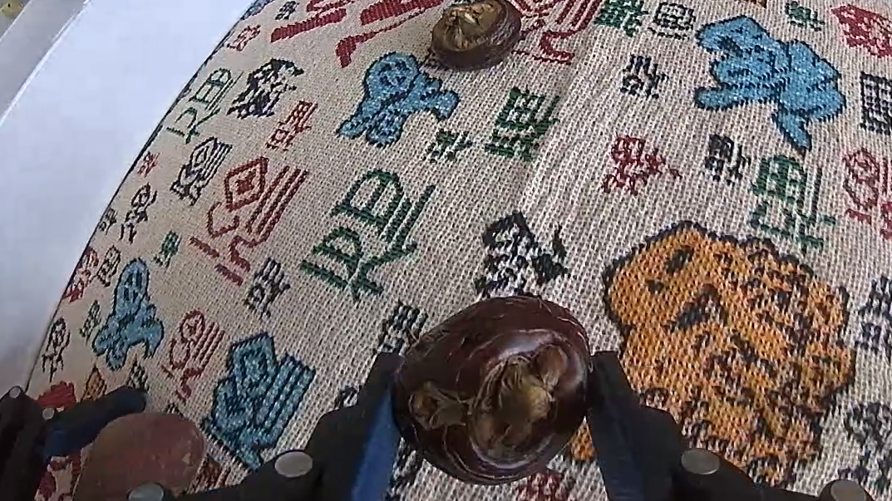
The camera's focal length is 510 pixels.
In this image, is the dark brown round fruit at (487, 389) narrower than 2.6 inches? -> yes
